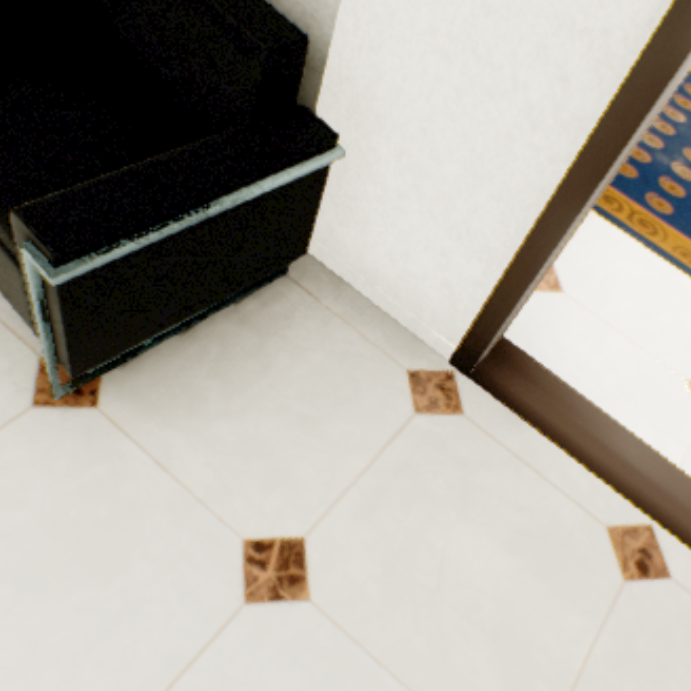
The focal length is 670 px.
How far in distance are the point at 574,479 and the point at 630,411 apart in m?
0.39

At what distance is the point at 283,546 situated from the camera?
5.60 feet

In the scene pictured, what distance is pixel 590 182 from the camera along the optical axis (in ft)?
5.05

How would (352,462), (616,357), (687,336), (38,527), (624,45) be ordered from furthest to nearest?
(687,336) > (616,357) > (352,462) > (38,527) > (624,45)

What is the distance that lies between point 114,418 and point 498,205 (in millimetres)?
1158

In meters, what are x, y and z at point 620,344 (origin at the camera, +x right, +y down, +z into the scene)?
(1.00, 0.00, 2.42)

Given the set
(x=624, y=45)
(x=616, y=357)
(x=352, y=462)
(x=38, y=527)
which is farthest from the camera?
(x=616, y=357)

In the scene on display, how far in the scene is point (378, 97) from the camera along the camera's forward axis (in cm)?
181

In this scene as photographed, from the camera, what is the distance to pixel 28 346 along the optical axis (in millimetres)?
1871

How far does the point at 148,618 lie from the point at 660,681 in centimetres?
131

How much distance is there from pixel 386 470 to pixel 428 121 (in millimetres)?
953

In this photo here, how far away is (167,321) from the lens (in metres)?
1.77

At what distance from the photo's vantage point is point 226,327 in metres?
2.06

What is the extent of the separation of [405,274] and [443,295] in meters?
0.14

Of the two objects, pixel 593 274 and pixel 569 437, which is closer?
pixel 569 437

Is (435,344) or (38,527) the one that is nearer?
(38,527)

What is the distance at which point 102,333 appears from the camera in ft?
5.26

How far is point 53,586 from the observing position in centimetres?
153

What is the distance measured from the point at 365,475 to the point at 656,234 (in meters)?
1.81

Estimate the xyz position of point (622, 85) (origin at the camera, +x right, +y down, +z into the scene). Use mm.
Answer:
(573, -536, 1382)

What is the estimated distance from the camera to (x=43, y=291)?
4.81 feet

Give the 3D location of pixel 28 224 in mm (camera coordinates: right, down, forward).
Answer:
(-615, -235, 1331)
